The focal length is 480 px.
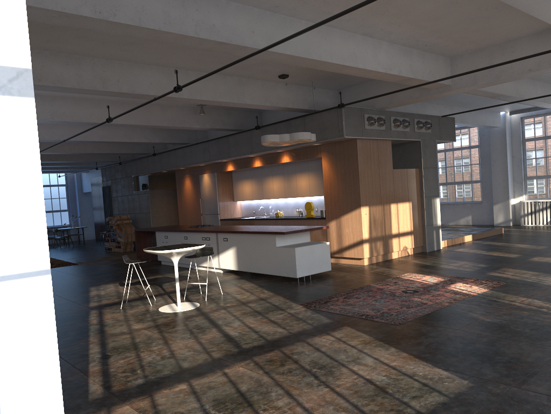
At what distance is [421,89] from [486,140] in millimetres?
9272

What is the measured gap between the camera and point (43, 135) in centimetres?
1224

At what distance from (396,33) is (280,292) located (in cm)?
451

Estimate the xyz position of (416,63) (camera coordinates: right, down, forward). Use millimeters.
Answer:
(2075, -2653, 8220)

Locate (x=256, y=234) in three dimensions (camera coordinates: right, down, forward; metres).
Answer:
(-0.78, 0.34, 9.48)

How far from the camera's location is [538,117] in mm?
16090

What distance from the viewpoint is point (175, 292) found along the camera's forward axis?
28.3 ft

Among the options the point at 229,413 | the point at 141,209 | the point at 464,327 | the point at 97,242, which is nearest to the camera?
the point at 229,413

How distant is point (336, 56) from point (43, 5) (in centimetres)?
388

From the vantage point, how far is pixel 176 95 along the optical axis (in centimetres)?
838

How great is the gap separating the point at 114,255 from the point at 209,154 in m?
5.50

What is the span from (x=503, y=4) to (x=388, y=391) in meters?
5.37

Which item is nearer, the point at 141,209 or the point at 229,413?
the point at 229,413

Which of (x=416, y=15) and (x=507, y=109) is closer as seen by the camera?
(x=416, y=15)

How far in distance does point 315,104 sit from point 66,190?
62.4 ft

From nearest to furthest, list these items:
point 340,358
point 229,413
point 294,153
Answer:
point 229,413, point 340,358, point 294,153

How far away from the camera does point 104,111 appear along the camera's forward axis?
34.2 ft

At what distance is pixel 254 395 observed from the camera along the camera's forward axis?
12.9ft

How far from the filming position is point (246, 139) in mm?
12160

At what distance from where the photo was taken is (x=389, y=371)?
4.22m

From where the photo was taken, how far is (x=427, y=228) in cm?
1161

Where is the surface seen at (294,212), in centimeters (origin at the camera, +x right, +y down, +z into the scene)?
(-3, -13, 1294)
